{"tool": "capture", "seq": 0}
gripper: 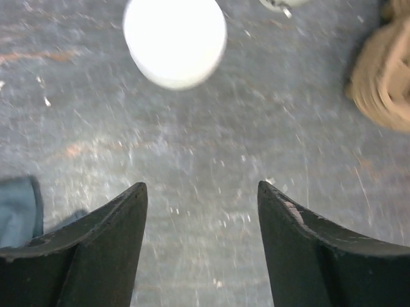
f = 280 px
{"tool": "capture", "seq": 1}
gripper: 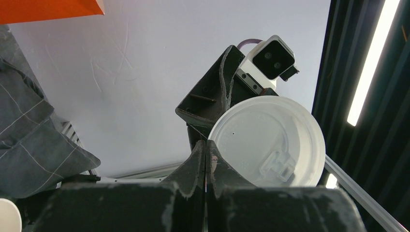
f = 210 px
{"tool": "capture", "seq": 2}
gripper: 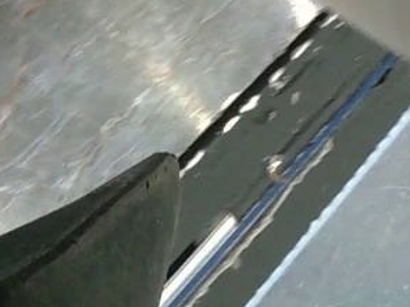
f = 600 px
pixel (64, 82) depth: 0.199 m.
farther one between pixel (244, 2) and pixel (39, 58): Pixel (244, 2).
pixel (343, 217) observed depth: 0.370 m.
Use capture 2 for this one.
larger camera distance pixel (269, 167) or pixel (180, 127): Pixel (269, 167).
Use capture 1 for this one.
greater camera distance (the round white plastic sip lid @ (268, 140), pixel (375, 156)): Pixel (375, 156).
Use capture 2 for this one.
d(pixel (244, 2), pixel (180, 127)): 0.054 m.
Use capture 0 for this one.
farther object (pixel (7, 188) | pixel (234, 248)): Pixel (234, 248).
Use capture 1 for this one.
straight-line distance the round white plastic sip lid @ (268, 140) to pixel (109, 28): 0.603 m.
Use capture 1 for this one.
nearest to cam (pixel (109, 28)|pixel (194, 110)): Pixel (194, 110).
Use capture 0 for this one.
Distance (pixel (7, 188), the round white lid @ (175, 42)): 0.223 m.
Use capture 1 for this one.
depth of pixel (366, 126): 1.681 m.
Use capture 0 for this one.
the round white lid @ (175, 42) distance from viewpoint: 0.262 m.
